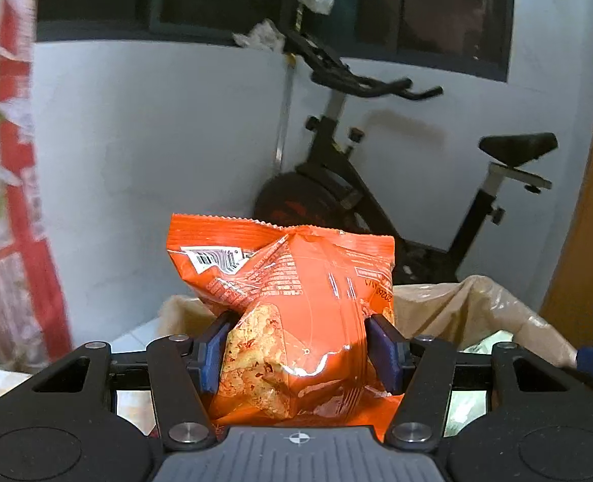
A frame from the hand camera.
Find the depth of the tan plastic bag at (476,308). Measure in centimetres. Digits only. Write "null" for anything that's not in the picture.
32.2
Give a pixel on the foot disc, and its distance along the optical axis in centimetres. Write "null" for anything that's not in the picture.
null
